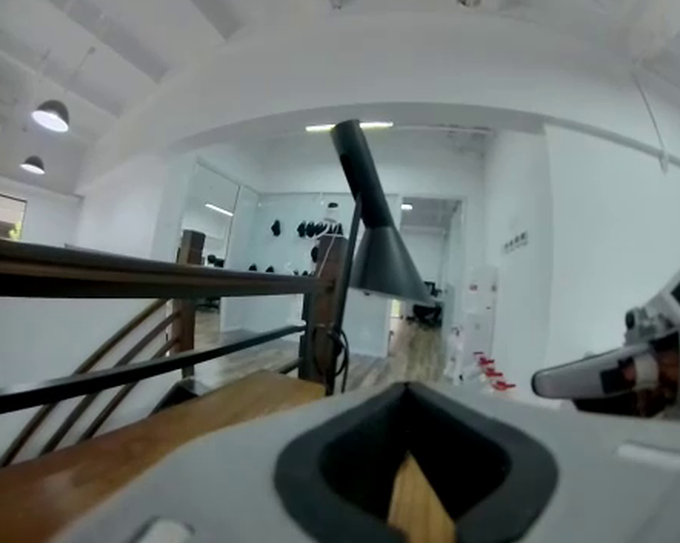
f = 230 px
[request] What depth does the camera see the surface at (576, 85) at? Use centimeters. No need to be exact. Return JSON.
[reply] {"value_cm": 78}
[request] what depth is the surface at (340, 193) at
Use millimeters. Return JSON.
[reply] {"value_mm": 3488}
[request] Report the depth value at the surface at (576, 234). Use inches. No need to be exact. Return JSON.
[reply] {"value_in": 34}
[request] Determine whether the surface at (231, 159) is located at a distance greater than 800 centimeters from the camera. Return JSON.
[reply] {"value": false}
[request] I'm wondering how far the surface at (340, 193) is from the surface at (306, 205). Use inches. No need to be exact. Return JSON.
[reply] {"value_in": 24}
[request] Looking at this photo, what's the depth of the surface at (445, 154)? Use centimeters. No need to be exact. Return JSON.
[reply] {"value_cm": 296}
